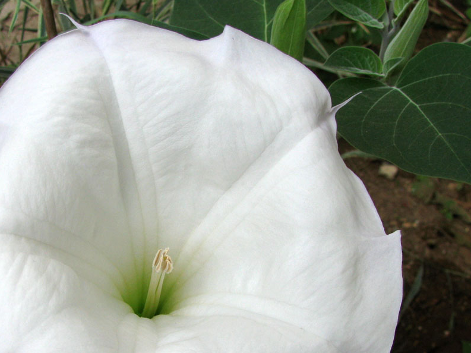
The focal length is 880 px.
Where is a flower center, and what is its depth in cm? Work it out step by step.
Location: (156, 282)
Opposite edges: (147, 317), (166, 248)
Span in pixels = √((166 − 147)² + (317 − 248)²) = 72 px
Physical span ≈ 2.6 cm
Depth = focal length × physical span / span in pixels = 880 × 2.6 / 72 = 31.8 cm
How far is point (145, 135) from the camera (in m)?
0.300
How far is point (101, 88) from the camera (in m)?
0.287
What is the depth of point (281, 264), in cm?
28.4
